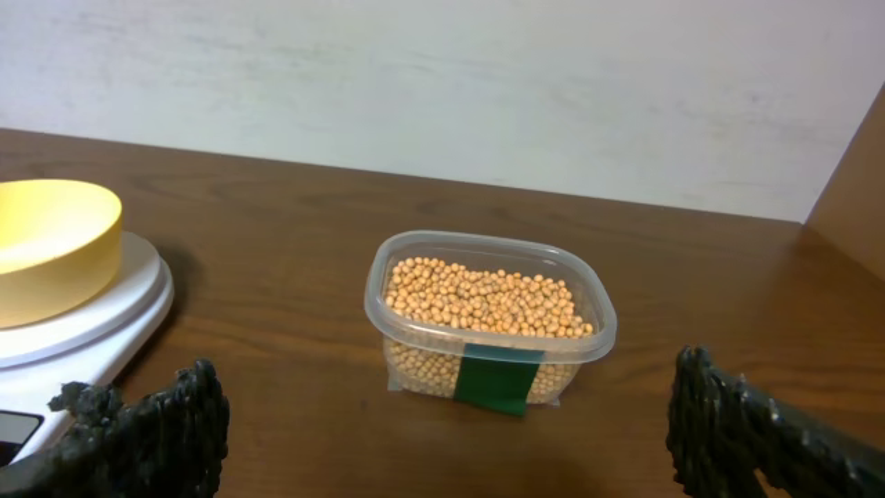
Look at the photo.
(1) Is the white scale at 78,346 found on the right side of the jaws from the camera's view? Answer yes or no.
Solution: no
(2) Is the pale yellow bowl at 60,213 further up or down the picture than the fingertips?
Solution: up
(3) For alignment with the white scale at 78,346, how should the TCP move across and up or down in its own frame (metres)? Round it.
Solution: 0.22 left, 0.09 down
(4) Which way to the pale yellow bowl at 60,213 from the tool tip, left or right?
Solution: left
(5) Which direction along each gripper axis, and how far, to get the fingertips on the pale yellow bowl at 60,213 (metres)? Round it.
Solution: 0.27 left, 0.04 down, 0.22 forward
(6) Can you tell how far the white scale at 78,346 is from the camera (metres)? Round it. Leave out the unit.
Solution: 0.27
